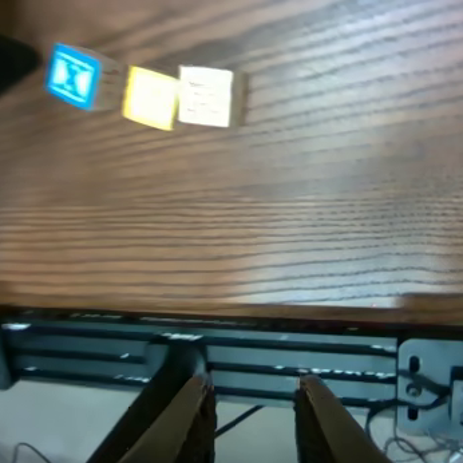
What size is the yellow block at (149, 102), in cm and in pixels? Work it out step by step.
Real size ≈ 2.9 cm
Edges: (145, 124), (156, 73)
Apparent size = √((156 − 145)² + (124 − 73)²) = 52 px
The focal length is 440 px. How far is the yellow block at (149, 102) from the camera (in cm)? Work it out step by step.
Depth = focal length × real size / apparent size = 440 × 2.9 / 52 = 24.5 cm
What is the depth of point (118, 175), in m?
0.305
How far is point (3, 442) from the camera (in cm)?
184.7
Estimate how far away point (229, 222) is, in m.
0.294
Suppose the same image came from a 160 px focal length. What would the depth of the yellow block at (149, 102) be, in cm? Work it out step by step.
Depth = focal length × real size / apparent size = 160 × 2.9 / 52 = 8.9 cm
